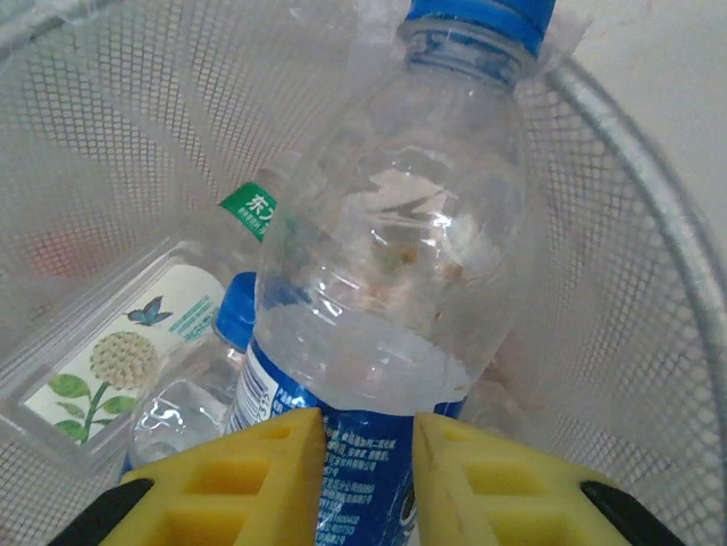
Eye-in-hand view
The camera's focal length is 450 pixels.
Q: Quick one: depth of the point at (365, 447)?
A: Approximately 3.5 in.
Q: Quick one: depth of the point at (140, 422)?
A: Approximately 6.3 in.
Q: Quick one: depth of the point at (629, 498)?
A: Approximately 2.4 in.
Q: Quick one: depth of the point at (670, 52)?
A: Approximately 15.6 in.
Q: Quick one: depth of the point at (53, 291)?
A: Approximately 6.9 in.
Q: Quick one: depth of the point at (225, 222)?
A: Approximately 8.0 in.
